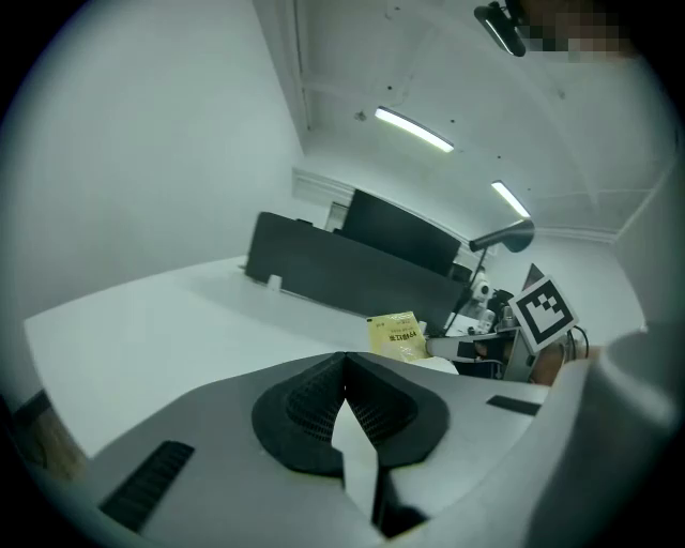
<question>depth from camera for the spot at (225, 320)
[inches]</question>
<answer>11.7in</answer>
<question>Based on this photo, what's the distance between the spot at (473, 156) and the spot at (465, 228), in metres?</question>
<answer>1.633m</answer>
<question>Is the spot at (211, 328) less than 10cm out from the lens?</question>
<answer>no</answer>
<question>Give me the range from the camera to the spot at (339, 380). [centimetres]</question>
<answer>9.5cm</answer>
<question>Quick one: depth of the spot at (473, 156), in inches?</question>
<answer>82.6in</answer>
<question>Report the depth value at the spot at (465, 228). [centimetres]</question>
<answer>322.1cm</answer>
